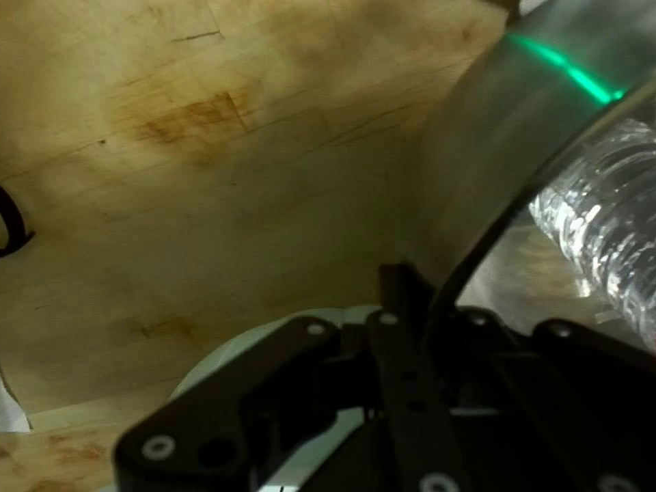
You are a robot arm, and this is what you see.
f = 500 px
Prompt: Compared with the spot at pixel column 326, row 24, is the spot at pixel column 456, row 415 closer to the camera?
a: No
b: Yes
Response: b

Prompt: What's the camera's distance to the spot at pixel column 87, row 190?
a: 0.139 m
b: 0.290 m
c: 1.264 m
d: 0.606 m
Response: b

Prompt: Checking: how far is the spot at pixel column 219, row 61 from my camera right now?
a: 0.461 m
b: 0.868 m
c: 0.130 m
d: 0.244 m
Response: d

